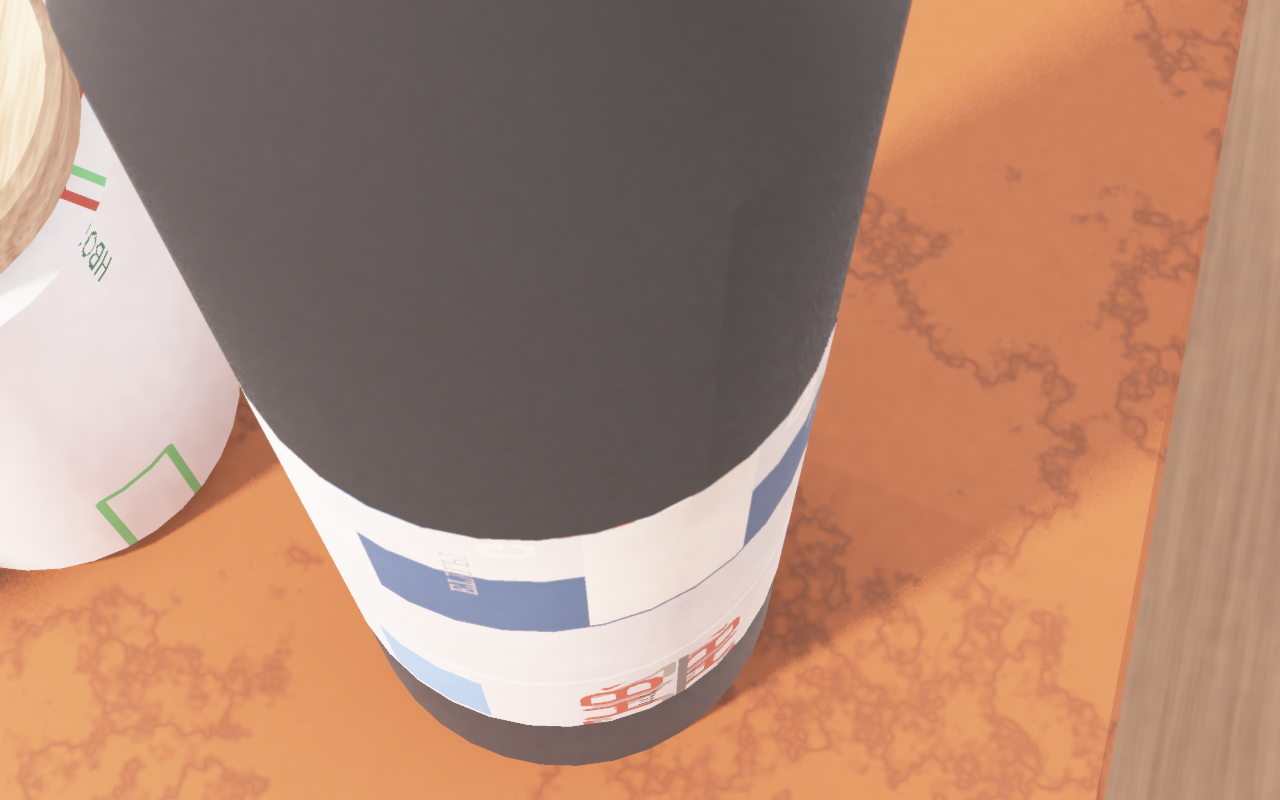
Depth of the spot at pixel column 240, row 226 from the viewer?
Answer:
16.5 cm
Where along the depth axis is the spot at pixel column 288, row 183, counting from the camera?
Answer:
16.0 cm
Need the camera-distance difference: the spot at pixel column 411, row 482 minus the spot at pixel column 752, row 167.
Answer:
5.4 cm
